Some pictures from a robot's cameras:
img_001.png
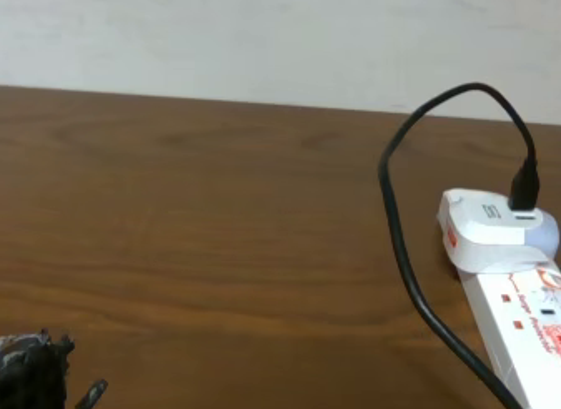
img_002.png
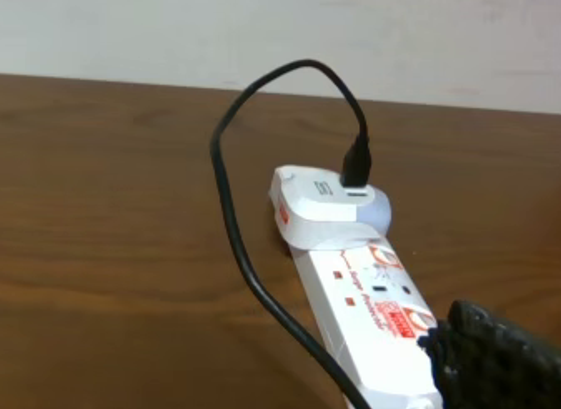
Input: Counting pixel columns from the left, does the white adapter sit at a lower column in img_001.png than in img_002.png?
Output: no
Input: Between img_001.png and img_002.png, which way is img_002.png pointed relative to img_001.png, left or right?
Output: right
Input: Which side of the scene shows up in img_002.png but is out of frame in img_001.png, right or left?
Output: right
